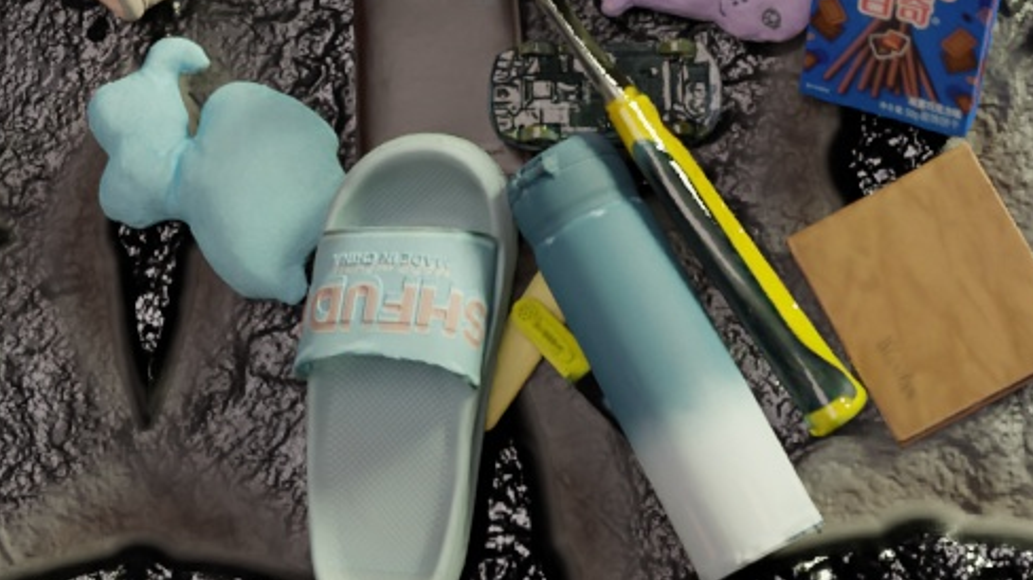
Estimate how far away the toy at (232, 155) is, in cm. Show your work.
Edge pixels: (91, 98), (323, 227)
Actual span ~ 14.2 cm
Span in the image = sqrt((323 - 91)**2 + (227 - 98)**2) = 265 px
Focal length ~ 1940 px
Distance from the camera = focal length * actual span / span in the image = 1940 * 14.2 / 265 = 104.0 cm
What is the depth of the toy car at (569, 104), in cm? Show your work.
Edge pixels: (489, 103), (723, 87)
Actual span ~ 12.0 cm
Span in the image = sqrt((723 - 489)**2 + (103 - 87)**2) = 235 px
Distance from the camera = focal length * actual span / span in the image = 1940 * 12.0 / 235 = 99.1 cm
